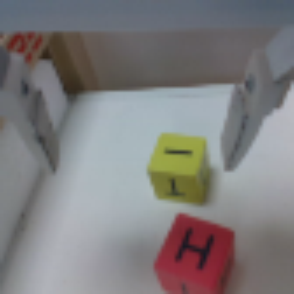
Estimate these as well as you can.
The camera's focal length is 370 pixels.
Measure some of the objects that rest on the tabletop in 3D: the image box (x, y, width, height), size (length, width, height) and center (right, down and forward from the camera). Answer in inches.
yellow cube: [147, 133, 63, 70], [1.4, 1.3, 1.5], [1.0, 0.7, 10.3] in

